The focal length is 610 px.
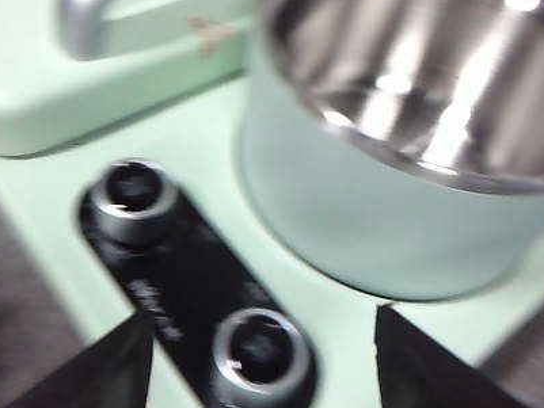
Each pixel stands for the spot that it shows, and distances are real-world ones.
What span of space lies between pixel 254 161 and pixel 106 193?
0.212 ft

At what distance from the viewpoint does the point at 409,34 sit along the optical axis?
30.7 centimetres

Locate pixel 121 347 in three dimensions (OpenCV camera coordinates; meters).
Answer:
(-0.025, 0.024, 0.103)

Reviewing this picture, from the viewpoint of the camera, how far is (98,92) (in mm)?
276

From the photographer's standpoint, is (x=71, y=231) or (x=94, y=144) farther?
(x=94, y=144)

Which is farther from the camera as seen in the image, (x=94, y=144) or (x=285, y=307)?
(x=94, y=144)

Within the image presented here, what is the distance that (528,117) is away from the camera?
28.6 centimetres

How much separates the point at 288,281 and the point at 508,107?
0.136 m

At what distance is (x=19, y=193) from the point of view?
269 mm

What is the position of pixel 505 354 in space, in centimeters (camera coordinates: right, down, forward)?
(12.2, 7.8, 32.6)

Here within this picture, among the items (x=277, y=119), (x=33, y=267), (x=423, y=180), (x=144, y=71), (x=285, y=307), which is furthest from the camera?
(x=33, y=267)

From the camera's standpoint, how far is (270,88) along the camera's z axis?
0.758 ft

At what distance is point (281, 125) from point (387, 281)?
8.1 centimetres

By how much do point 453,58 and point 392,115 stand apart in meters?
0.040

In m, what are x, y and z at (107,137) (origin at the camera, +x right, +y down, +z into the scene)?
(-0.079, -0.032, 0.293)

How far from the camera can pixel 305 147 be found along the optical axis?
226 mm

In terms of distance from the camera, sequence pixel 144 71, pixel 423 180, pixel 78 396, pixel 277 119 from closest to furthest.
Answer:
pixel 78 396, pixel 423 180, pixel 277 119, pixel 144 71

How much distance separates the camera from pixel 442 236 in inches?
9.00

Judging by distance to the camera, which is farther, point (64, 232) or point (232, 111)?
point (232, 111)

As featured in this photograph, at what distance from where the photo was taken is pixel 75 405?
0.279 ft

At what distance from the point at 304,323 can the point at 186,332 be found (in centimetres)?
4.9

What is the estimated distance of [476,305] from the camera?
10.79 inches

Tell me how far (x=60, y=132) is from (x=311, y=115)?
0.415ft
